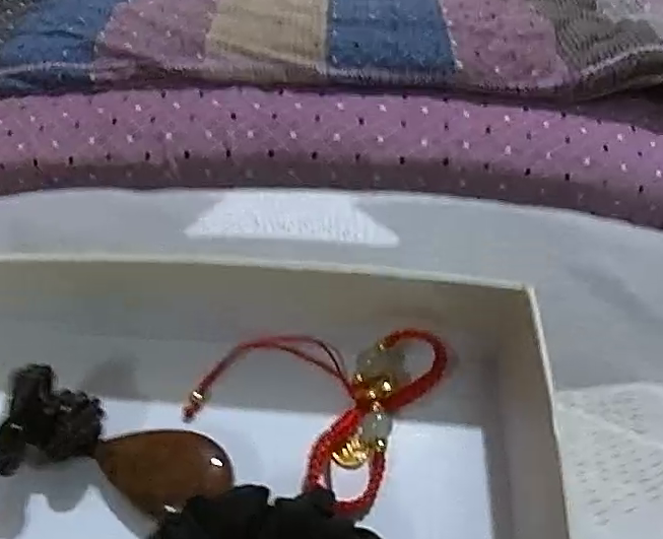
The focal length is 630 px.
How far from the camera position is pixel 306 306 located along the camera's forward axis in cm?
16.5

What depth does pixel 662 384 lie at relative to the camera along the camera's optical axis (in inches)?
7.00

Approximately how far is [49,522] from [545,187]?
727mm

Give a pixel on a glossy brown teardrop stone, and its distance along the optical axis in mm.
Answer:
(158,468), 140 mm

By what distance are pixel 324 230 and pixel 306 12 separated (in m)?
0.728

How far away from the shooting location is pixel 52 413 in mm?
142

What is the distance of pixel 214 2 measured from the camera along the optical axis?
883 mm

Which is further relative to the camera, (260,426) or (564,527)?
(260,426)

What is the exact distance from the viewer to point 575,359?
0.183 metres

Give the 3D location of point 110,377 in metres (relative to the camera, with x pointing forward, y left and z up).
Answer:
(0.169, 0.063, -0.029)

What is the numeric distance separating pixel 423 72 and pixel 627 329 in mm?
644

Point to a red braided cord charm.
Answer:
(376, 405)

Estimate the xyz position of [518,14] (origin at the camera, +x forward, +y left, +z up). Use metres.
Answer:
(0.880, -0.278, 0.404)

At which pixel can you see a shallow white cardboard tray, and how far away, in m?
[538,397], 0.140 m

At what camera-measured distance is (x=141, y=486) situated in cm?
13.9

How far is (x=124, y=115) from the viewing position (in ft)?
2.531

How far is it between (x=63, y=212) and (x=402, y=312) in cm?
13.7

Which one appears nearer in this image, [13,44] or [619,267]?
[619,267]

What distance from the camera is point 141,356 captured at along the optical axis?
17.3 cm
